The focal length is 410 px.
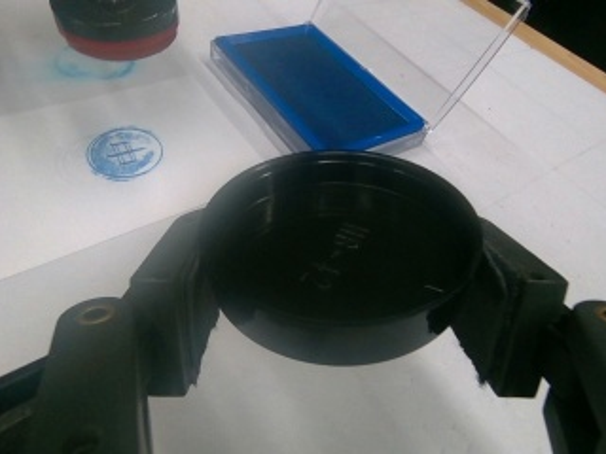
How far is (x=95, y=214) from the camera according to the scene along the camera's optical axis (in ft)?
0.636

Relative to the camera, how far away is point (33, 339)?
15.4cm

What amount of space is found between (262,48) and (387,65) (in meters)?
0.108

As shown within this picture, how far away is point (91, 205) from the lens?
0.196 metres

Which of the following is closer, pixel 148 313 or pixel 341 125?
pixel 148 313

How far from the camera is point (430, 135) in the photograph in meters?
0.285

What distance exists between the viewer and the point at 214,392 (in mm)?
155

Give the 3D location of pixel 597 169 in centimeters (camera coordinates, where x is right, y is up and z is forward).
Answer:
(21.2, 4.2, 29.9)

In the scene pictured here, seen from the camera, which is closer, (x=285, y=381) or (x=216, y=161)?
(x=285, y=381)

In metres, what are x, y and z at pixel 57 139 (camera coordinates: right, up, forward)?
(-0.133, 0.048, 0.219)

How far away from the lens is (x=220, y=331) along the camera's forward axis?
0.556ft

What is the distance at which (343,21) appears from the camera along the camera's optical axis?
371 millimetres

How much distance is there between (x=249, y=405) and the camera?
15.4 centimetres

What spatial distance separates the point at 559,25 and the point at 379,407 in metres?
1.891

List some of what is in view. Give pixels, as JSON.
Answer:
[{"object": "black cap", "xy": [339, 250]}]

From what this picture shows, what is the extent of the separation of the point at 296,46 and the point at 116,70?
124mm

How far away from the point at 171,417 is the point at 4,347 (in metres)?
0.068

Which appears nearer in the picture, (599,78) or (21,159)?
(21,159)
